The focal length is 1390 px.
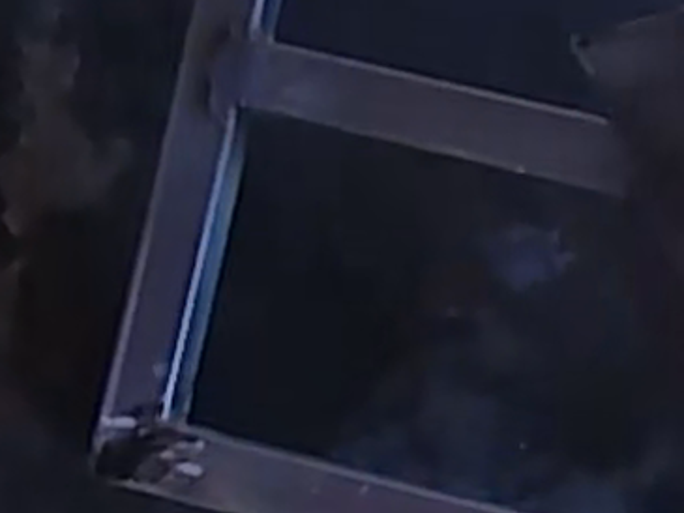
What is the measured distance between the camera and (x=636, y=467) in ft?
1.337

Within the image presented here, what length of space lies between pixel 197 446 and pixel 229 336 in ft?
0.121

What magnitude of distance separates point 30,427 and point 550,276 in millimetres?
167

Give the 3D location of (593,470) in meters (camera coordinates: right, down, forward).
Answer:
(0.075, 0.064, 0.409)

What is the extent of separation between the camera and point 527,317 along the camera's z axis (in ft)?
1.402

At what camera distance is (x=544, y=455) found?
415 mm

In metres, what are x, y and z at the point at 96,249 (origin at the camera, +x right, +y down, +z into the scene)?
(-0.078, -0.002, 0.449)

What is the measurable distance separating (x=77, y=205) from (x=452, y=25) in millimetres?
141

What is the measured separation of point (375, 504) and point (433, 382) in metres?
0.046

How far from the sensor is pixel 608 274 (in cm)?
43.2

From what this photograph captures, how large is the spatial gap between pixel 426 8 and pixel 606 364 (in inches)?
5.66

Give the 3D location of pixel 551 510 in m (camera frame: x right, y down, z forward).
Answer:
(0.063, 0.076, 0.408)

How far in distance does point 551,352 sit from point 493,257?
0.120 feet

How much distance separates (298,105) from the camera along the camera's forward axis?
0.396m

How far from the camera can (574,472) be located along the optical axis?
41.1 centimetres

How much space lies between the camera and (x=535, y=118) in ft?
1.277

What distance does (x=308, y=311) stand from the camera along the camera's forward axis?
0.425 meters

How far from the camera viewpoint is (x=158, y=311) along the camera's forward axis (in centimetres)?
40.5
